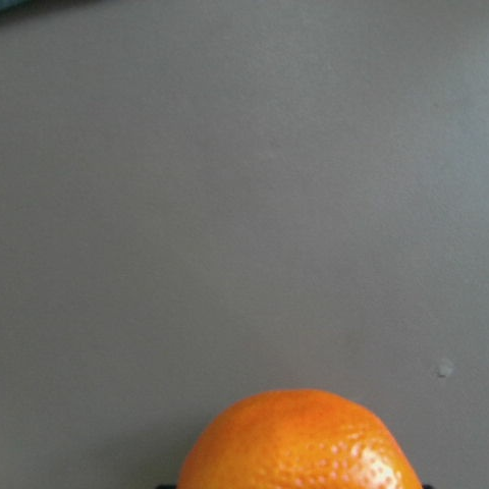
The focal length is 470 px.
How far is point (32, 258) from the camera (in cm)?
17.7
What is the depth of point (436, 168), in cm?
18.4
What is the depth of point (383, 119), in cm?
18.7
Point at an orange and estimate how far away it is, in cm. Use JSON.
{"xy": [304, 438], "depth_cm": 11.8}
